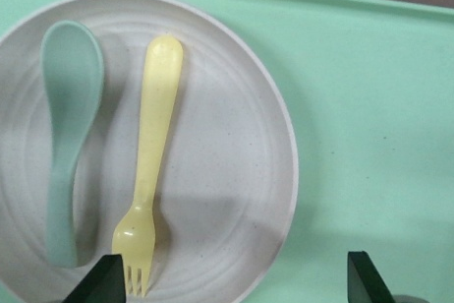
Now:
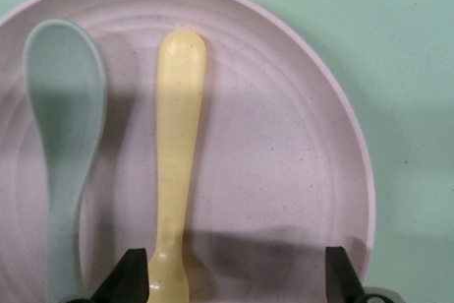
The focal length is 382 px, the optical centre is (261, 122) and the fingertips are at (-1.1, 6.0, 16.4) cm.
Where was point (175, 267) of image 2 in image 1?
[146, 218]
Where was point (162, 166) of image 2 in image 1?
[142, 140]
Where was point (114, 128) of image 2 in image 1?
[107, 107]
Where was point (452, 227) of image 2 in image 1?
[363, 206]
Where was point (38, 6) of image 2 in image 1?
[56, 9]
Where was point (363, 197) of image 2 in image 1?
[291, 175]
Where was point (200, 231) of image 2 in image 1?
[168, 193]
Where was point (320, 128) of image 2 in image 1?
[266, 120]
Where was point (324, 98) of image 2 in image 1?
[268, 98]
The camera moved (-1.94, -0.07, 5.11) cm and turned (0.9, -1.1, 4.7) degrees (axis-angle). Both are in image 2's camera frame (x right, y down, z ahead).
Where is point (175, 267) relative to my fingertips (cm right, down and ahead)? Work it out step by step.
Same point in image 1: (146, 218)
Lens distortion: small
Without the rotation = (146, 218) rotated by (-0.9, 1.1, -4.7) degrees = (162, 233)
Shift in y = 233 − 267 = -34 px
Pixels from centre = 233 − 122 = 111 px
Depth = (focal length × move down − pixels from centre × move ahead) / shift = (382 × (-0.07) − 111 × 5.11) / (-34) = (-26.74 − 567.21) / (-34) = -593.95 / (-34) = 17.5 cm
Right of the camera = (x − centre x) × depth / focal length = (175 − 261) × 17.5 / 382 = -3.9 cm
Down from the camera = (y − centre y) × depth / focal length = (267 − 122) × 17.5 / 382 = 6.6 cm
From the fingertips = (right, down, depth) − fingertips = (-3.9, 6.6, 17.5) − (-1.1, 6.0, 16.4) = (-2.8, 0.6, 1.1) cm
If I closed now, would that point be between the fingertips? maybe
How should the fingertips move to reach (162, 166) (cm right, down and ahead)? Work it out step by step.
Same point in image 1: (142, 140)
Lens distortion: small
Without the rotation = (142, 140) rotated by (-0.9, 1.1, -4.7) degrees = (152, 155)
Shift in y = 155 − 166 = -11 px
Pixels from centre = 155 − 122 = 33 px
Depth = (focal length × move down − pixels from centre × move ahead) / shift = (382 × (-0.07) − 33 × 5.11) / (-11) = (-26.74 − 168.63) / (-11) = -195.37 / (-11) = 17.8 cm
Right of the camera = (x − centre x) × depth / focal length = (162 − 261) × 17.8 / 382 = -4.6 cm
Down from the camera = (y − centre y) × depth / focal length = (166 − 122) × 17.8 / 382 = 2.1 cm
From the fingertips = (right, down, depth) − fingertips = (-4.6, 2.1, 17.8) − (-1.1, 6.0, 16.4) = (-3.5, -3.9, 1.4) cm
If I closed now, would that point be between the fingertips? no
